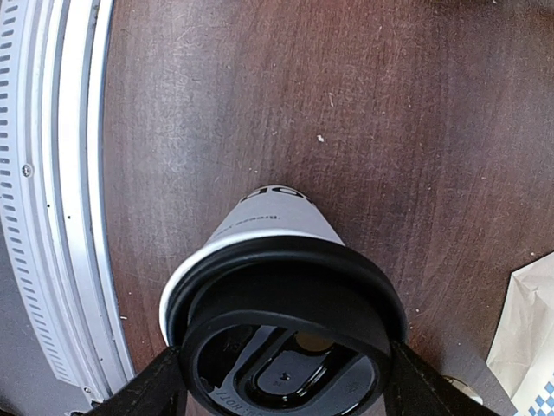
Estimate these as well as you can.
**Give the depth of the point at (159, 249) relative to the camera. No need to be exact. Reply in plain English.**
That's 21 cm.

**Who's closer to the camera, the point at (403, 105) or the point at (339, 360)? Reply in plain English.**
Closer: the point at (339, 360)

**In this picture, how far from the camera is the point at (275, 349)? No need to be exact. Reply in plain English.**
Maybe 8 cm.

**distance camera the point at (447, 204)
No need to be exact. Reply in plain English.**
It's 21 cm away.

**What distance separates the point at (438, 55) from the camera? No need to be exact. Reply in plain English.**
It's 17 cm away.

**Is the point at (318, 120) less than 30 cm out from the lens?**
Yes

